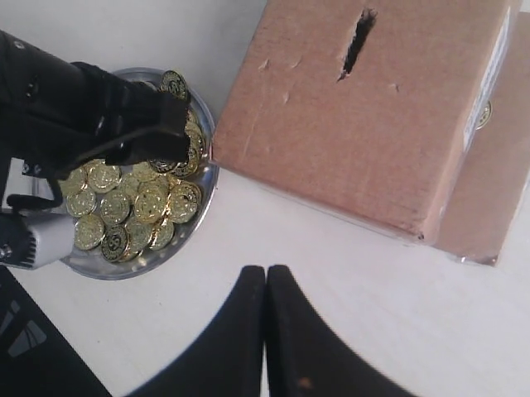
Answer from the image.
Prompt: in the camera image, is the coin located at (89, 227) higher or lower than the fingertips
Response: Higher.

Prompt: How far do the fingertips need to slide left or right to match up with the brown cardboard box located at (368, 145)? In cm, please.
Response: Right 5.8 cm.

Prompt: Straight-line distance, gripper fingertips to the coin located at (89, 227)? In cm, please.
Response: ~32.8 cm.

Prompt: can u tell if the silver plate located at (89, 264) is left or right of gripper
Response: Left.

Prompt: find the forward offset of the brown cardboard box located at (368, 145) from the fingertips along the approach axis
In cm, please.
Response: ~11.6 cm.

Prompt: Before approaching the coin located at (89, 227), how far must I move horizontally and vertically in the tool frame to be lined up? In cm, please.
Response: Left 16.8 cm / down 10.7 cm.

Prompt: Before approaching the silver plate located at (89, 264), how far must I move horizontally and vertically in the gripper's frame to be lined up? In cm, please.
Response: Left 16.5 cm / down 13.6 cm.

